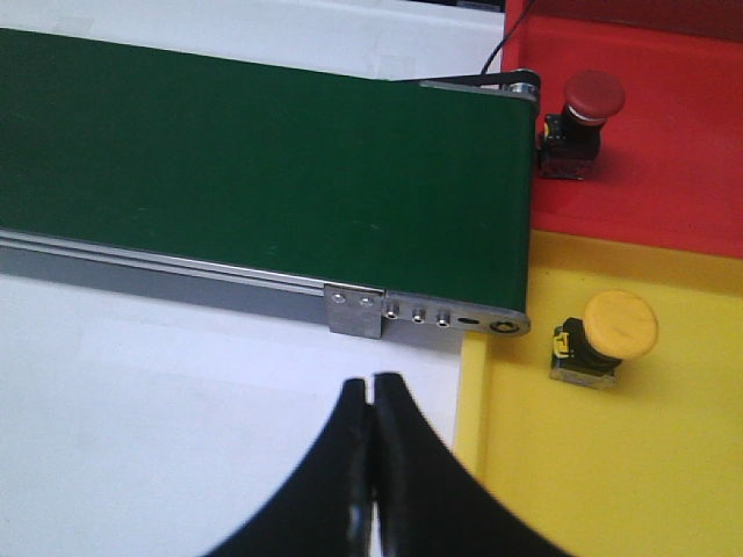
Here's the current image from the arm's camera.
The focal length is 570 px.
What gripper opening do I need for the yellow button at [620, 324]? Answer: 36 millimeters wide.
Do you think the yellow button at [620, 324] or the red button at [594, 93] is closer to the camera? Answer: The yellow button is closer to the camera.
Find the distance between the yellow tray and the camera. Answer: 334 millimeters or so.
